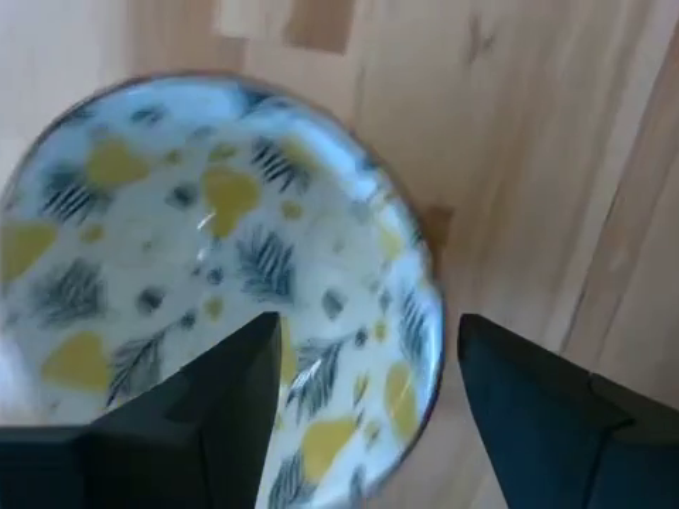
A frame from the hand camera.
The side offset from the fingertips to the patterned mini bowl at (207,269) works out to 54 mm left.
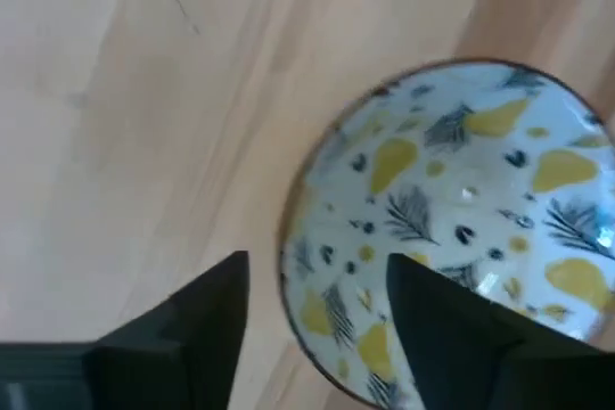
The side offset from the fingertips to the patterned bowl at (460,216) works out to 67 mm right.
